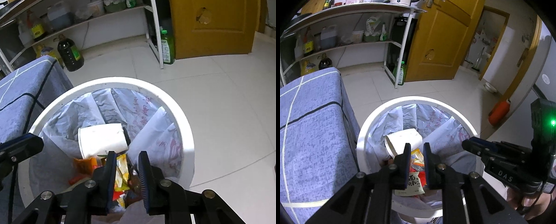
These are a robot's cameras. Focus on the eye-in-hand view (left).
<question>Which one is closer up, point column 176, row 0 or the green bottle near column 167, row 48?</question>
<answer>point column 176, row 0</answer>
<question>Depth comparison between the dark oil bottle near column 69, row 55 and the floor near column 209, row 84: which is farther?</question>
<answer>the dark oil bottle</answer>
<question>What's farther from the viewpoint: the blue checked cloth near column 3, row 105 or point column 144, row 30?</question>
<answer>point column 144, row 30</answer>
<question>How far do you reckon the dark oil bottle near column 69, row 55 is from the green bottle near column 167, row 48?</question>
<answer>approximately 74.7 centimetres</answer>
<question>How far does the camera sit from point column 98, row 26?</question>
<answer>approximately 101.1 centimetres</answer>
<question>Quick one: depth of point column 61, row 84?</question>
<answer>approximately 36.5 centimetres</answer>
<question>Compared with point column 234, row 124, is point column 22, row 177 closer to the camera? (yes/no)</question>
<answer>yes</answer>
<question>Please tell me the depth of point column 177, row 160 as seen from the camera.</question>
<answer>approximately 14.9 centimetres</answer>
